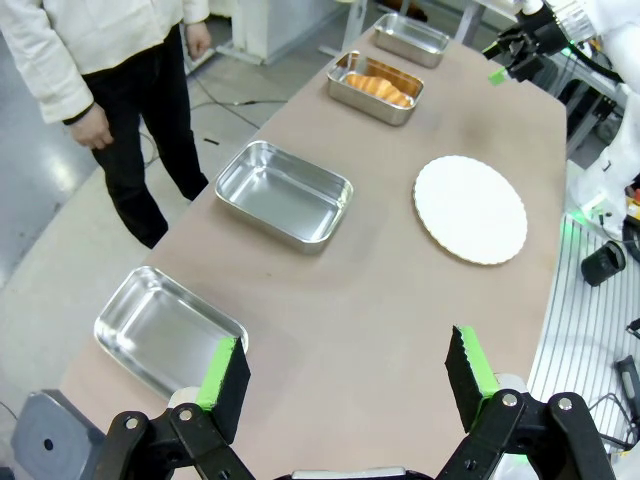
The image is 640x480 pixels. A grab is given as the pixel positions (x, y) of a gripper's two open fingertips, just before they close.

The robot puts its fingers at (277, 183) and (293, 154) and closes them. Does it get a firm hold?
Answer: Yes

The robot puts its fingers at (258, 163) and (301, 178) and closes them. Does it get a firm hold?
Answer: No

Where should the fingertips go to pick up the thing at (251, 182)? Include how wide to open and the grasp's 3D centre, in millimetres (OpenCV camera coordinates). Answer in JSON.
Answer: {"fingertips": [[323, 220], [351, 228]], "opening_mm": 43, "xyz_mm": [26, -31, 538]}

